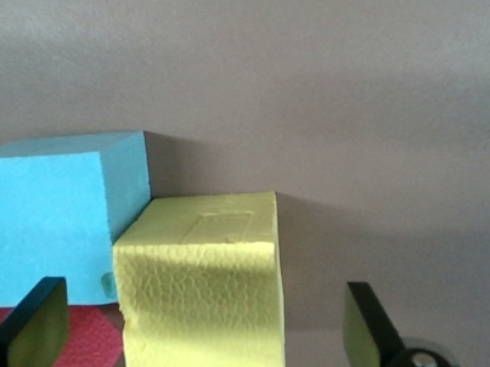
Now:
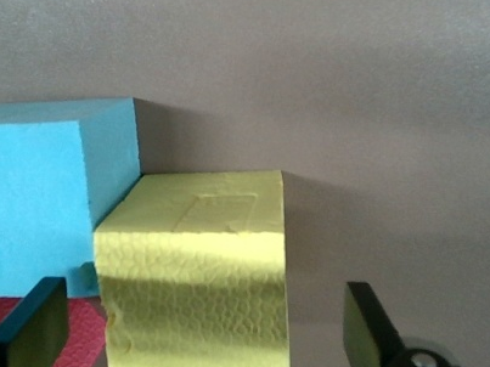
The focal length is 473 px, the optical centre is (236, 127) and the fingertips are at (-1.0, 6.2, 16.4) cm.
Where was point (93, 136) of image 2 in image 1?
[110, 165]
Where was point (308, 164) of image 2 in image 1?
[299, 185]
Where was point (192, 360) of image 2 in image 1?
[199, 357]
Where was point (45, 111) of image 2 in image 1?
[69, 144]
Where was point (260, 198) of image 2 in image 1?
[255, 215]
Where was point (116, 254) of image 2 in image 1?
[132, 264]
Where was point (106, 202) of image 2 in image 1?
[122, 221]
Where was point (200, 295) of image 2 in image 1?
[204, 299]
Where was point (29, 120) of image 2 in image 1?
[58, 152]
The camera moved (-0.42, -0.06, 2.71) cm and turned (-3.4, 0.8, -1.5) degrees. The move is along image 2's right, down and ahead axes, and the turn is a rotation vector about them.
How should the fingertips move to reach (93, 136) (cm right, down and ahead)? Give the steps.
Same point in image 1: (110, 165)
Lens distortion: small
With the camera's turn undone = (110, 165) rotated by (3.4, -0.8, 1.5) degrees = (103, 134)
Disparity in x = 103 - 93 = 10 px
Pixels from centre = 103 - 236 = -133 px
Depth = (focal length * move right - pixels from centre * move ahead) / disparity = (473 * (-0.42) - (-133) * 2.71) / 10 = (-198.66 - (-360.43)) / 10 = 161.77 / 10 = 16.2 cm
Right of the camera = (x - centre x) * depth / focal length = (93 - 236) * 16.2 / 473 = -4.9 cm
Down from the camera = (y - centre y) * depth / focal length = (136 - 127) * 16.2 / 473 = 0.3 cm
Offset = (right, down, depth) - fingertips = (-4.9, 0.3, 16.2) - (-1.0, 6.2, 16.4) = (-3.9, -5.9, -0.2) cm
Between the fingers? no
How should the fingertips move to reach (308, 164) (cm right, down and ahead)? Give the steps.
Same point in image 1: (299, 185)
Lens distortion: small
With the camera's turn undone = (299, 185) rotated by (3.4, -0.8, 1.5) degrees = (291, 158)
Disparity in x = 291 - 308 = -17 px
Pixels from centre = 291 - 236 = 55 px
Depth = (focal length * move right - pixels from centre * move ahead) / disparity = (473 * (-0.42) - 55 * 2.71) / (-17) = (-198.66 - 149.05) / (-17) = -347.71 / (-17) = 20.5 cm
Right of the camera = (x - centre x) * depth / focal length = (308 - 236) * 20.5 / 473 = 3.1 cm
Down from the camera = (y - centre y) * depth / focal length = (164 - 127) * 20.5 / 473 = 1.6 cm
Offset = (right, down, depth) - fingertips = (3.1, 1.6, 20.5) - (-1.0, 6.2, 16.4) = (4.1, -4.6, 4.1) cm
Between the fingers? no
